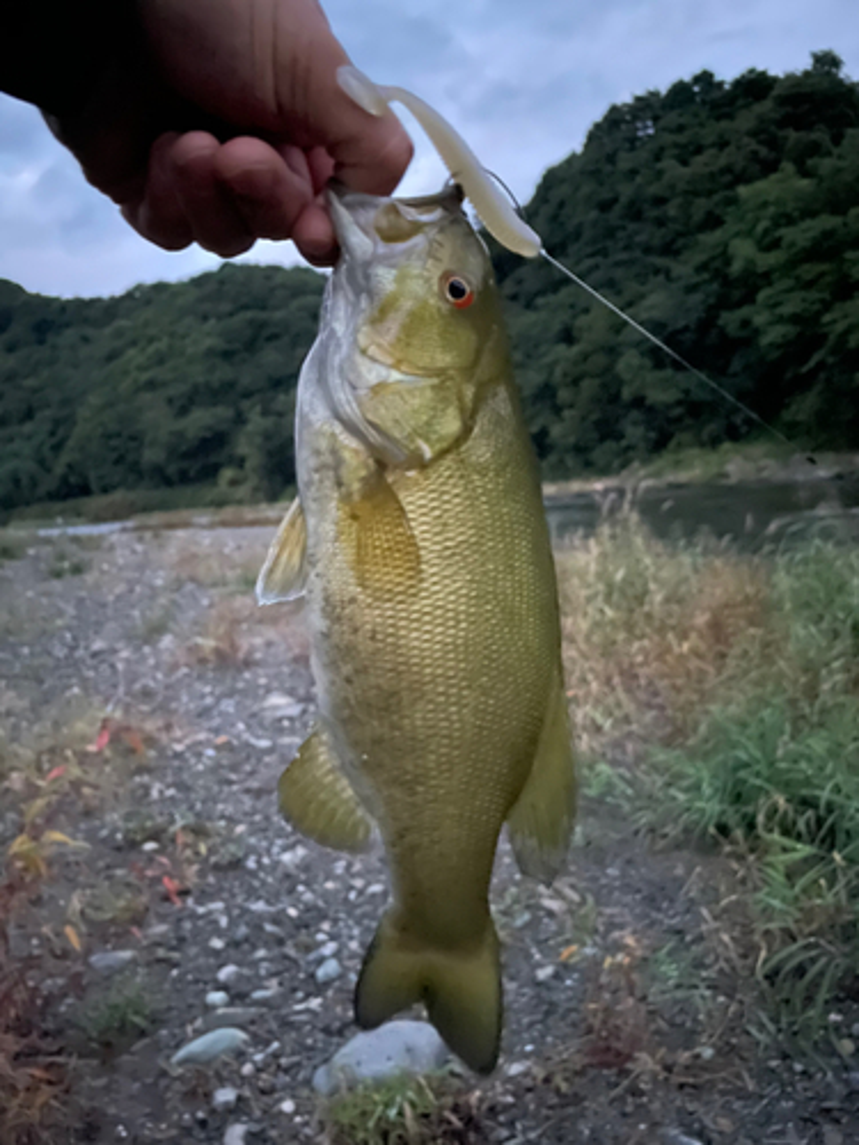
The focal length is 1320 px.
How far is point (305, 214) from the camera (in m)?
0.626
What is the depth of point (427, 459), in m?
0.573
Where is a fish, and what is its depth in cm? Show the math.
Location: (422, 605)
Edge pixels: (395, 200), (470, 1065)
Size in pixels = √((470 − 395)² + (1065 − 200)²) = 868 px
Real size ≈ 37.8 cm
Depth = focal length × real size ÷ size in pixels = 1320 × 37.8 ÷ 868 = 57.5 cm
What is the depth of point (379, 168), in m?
0.645
